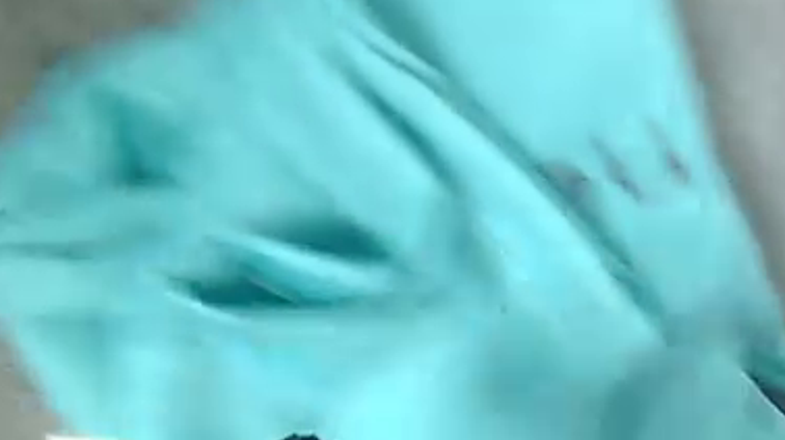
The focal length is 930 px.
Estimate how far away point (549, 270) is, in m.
0.186
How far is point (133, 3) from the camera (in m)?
0.167
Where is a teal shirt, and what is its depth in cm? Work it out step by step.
Location: (389, 231)
Edge pixels: (51, 401), (708, 132)
Size in the image = √((708 − 51)² + (401 − 132)²) = 710 px
Actual size ≈ 14.2 cm
Distance from the camera = focal length × actual size / size in the image = 930 × 14.2 / 710 = 18.6 cm
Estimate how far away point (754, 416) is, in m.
0.189
